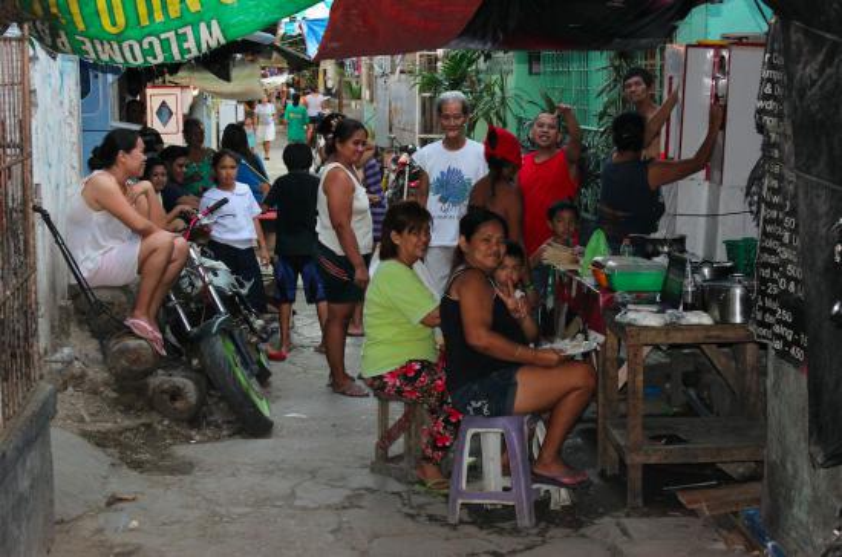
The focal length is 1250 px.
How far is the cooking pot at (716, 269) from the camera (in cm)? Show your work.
Opposite edges: (693, 270), (735, 268)
Actual span ~ 21.4 cm
Span in pixels = sqrt((735 - 693)**2 + (270 - 268)**2) = 42 px
Distance from the camera = focal length * actual span / span in pixels = 1250 * 21.4 / 42 = 636.9 cm
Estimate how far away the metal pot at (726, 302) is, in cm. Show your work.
Opposite edges: (702, 299), (751, 299)
Actual span ~ 24.2 cm
Span in pixels = 751 - 702 = 49 px
Distance from the camera = focal length * actual span / span in pixels = 1250 * 24.2 / 49 = 617.3 cm
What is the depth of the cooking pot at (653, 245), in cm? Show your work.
Opposite edges: (628, 244), (685, 244)
Actual span ~ 32.9 cm
Span in pixels = 685 - 628 = 57 px
Distance from the camera = focal length * actual span / span in pixels = 1250 * 32.9 / 57 = 721.5 cm
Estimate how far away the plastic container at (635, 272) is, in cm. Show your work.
Opposite edges: (605, 271), (666, 272)
Actual span ~ 32.9 cm
Span in pixels = sqrt((666 - 605)**2 + (272 - 271)**2) = 61 px
Distance from the camera = focal length * actual span / span in pixels = 1250 * 32.9 / 61 = 674.2 cm
